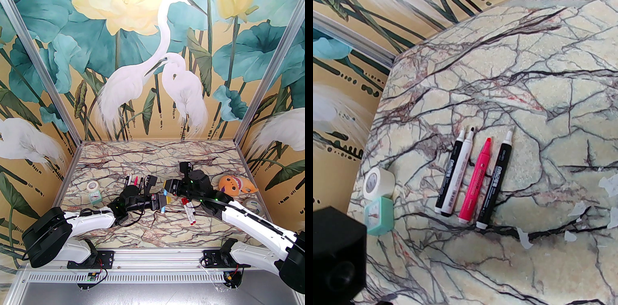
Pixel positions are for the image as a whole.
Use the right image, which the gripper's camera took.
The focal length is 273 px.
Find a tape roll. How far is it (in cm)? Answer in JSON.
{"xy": [378, 182], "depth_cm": 51.4}
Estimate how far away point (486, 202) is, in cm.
33.3
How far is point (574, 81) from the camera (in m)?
0.295
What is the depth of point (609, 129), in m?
0.243
